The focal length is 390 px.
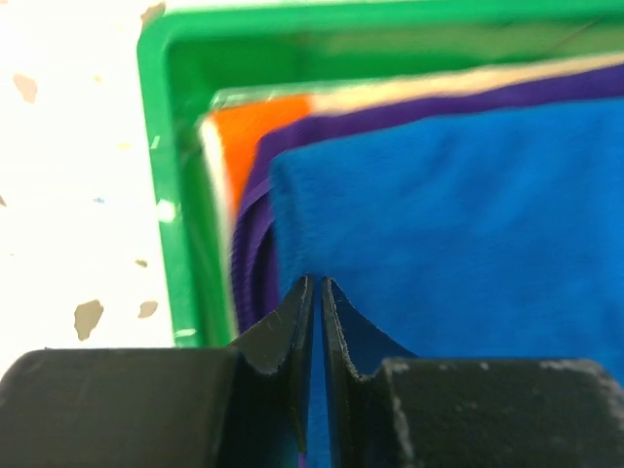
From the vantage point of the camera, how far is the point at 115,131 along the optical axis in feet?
0.661

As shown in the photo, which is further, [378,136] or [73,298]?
[73,298]

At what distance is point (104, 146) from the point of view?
0.661 feet

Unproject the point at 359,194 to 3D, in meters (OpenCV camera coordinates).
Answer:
(0.015, -0.018, 0.150)

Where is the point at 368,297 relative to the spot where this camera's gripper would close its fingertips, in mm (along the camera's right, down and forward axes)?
(21, 6, 8)

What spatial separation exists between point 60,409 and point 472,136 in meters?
0.161

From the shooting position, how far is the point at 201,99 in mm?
166

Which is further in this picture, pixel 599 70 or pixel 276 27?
pixel 599 70

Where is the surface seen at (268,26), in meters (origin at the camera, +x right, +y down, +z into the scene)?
(-0.020, -0.081, 0.145)

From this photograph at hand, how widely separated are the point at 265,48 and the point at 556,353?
0.603 ft

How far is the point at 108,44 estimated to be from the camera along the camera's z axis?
0.197 meters

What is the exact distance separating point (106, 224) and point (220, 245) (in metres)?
0.084

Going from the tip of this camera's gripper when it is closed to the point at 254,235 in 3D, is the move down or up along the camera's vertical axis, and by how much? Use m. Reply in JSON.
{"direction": "up", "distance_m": 0.020}

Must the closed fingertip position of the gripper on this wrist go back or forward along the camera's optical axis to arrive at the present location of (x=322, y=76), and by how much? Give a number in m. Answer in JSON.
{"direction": "forward", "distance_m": 0.031}

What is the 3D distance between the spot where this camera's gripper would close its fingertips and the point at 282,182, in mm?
42

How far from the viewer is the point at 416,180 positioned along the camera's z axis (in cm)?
15.5

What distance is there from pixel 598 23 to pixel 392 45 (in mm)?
89

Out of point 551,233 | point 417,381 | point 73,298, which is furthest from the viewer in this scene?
point 73,298

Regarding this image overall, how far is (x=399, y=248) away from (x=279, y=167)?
5.8 centimetres

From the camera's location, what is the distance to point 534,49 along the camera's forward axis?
0.582 ft

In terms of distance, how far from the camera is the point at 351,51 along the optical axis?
0.533 feet

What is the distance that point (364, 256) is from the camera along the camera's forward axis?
0.153 meters

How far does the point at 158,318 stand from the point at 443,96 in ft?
0.605

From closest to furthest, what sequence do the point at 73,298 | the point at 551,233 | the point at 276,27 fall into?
1. the point at 276,27
2. the point at 551,233
3. the point at 73,298

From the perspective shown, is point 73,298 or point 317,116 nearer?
point 317,116

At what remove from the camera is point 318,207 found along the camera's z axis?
0.480ft

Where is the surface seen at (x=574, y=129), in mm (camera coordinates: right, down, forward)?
(109, -48, 163)
